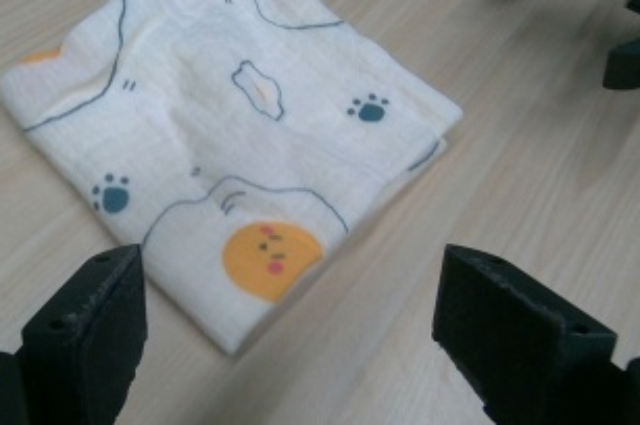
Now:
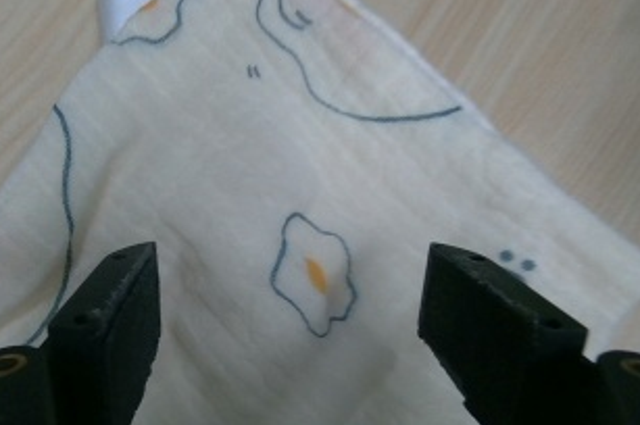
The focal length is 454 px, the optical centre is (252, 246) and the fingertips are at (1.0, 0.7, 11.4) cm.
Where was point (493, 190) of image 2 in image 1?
[362, 62]
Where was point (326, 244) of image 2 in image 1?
[267, 83]
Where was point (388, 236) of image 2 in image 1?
[305, 85]
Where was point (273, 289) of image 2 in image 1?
[233, 81]
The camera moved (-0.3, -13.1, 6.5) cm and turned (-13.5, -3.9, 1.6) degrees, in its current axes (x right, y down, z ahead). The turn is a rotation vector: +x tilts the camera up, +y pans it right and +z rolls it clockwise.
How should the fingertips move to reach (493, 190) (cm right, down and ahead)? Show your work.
Match in image 1: (362, 62)
Lens distortion: small
With the camera's turn undone = (362, 62) rotated by (13.5, 3.9, -1.6) degrees = (406, -89)
Shift in y = -89 - 190 = -279 px
Pixels from centre = -89 - 246 = -335 px
Depth = (focal length * move down - pixels from centre * move ahead) / shift = (454 * (-13.1) - (-335) * 6.5) / (-279) = (-5947.4 - (-2177.5)) / (-279) = -3769.9 / (-279) = 13.5 cm
Right of the camera = (x - centre x) * depth / focal length = (493 - 252) * 13.5 / 454 = 7.2 cm
Down from the camera = (y - centre y) * depth / focal length = (190 - 246) * 13.5 / 454 = -1.7 cm
From the fingertips = (right, down, depth) - fingertips = (7.2, -1.7, 13.5) - (1.0, 0.7, 11.4) = (6.2, -2.4, 2.1) cm
Between the fingers? no
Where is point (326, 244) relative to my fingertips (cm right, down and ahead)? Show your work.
Match in image 1: (267, 83)
Lens distortion: small
With the camera's turn undone = (267, 83) rotated by (13.5, 3.9, -1.6) degrees = (295, -54)
Shift in y = -54 - 244 = -298 px
Pixels from centre = -54 - 246 = -300 px
Depth = (focal length * move down - pixels from centre * move ahead) / shift = (454 * (-13.1) - (-300) * 6.5) / (-298) = (-5947.4 - (-1950)) / (-298) = -3997.4 / (-298) = 13.4 cm
Right of the camera = (x - centre x) * depth / focal length = (326 - 252) * 13.4 / 454 = 2.2 cm
Down from the camera = (y - centre y) * depth / focal length = (244 - 246) * 13.4 / 454 = -0.1 cm
From the fingertips = (right, down, depth) - fingertips = (2.2, -0.1, 13.4) - (1.0, 0.7, 11.4) = (1.2, -0.8, 2.0) cm
Between the fingers? no
